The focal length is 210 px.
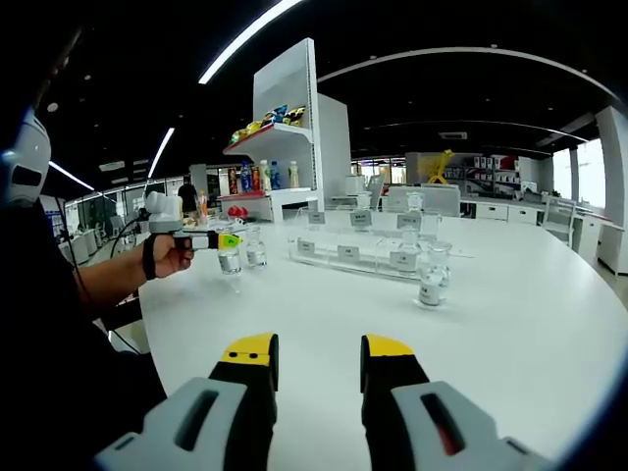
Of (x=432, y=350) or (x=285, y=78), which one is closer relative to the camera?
(x=432, y=350)

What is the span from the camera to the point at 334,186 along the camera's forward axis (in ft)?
10.81

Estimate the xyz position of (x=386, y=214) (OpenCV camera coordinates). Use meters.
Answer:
(0.135, -0.046, 0.419)

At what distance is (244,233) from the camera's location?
86.8cm

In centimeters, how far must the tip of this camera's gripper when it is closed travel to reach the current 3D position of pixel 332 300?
19.1

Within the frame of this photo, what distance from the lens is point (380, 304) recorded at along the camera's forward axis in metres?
0.29

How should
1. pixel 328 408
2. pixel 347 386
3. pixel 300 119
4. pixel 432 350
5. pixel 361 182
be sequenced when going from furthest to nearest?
pixel 361 182 → pixel 300 119 → pixel 432 350 → pixel 347 386 → pixel 328 408

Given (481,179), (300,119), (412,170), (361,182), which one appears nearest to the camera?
(300,119)

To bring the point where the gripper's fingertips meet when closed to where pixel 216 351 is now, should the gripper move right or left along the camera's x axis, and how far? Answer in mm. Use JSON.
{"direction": "left", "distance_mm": 139}

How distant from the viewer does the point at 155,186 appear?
484.5 centimetres

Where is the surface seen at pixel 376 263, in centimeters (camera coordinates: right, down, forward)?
(10.4, 5.2, 38.6)

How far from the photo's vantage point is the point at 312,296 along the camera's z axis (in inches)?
12.86

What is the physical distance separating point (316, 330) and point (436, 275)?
178 mm

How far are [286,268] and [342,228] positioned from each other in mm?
157

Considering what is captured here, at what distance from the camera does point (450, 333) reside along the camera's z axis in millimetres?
198

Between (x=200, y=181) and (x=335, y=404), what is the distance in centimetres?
759.0

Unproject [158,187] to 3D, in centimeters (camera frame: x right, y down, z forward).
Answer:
(-524.6, -155.2, 495.3)

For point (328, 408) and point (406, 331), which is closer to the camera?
point (328, 408)

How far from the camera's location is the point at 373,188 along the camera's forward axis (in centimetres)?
194.5

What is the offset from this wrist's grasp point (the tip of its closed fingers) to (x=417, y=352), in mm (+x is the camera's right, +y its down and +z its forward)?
(93, 72, 54)

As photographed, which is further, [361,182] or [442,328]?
[361,182]

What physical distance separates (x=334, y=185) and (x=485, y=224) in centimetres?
273.2

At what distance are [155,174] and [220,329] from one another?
7.52m

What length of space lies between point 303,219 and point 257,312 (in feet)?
1.00

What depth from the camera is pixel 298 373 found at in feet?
0.57

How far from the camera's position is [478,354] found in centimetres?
15.0

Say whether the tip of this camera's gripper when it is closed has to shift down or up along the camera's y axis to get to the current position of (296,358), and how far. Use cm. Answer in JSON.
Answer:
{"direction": "down", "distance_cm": 7.7}
